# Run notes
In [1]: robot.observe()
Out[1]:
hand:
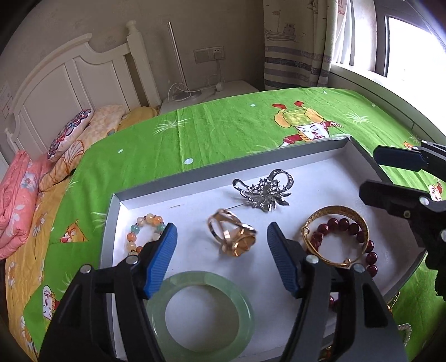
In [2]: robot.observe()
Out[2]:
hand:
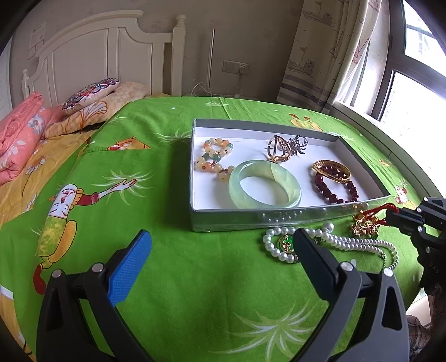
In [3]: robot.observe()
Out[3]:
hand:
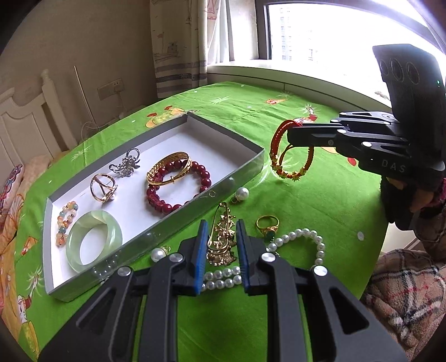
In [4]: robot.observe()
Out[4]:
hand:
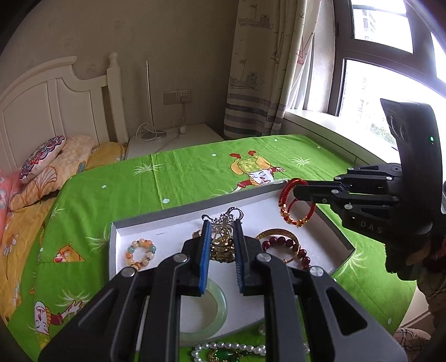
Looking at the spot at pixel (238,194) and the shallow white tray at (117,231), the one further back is the spot at pixel (238,194).
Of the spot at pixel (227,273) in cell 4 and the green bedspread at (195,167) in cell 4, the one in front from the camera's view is the spot at pixel (227,273) in cell 4.
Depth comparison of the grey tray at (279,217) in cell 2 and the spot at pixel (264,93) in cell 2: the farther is the spot at pixel (264,93) in cell 2.
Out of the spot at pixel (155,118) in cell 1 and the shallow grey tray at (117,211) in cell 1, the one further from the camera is the spot at pixel (155,118) in cell 1.
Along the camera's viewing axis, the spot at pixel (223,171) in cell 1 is 17.2cm out.
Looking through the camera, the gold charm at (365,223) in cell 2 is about 15.5cm away.
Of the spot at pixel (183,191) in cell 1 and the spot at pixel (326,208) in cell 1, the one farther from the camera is the spot at pixel (183,191) in cell 1.
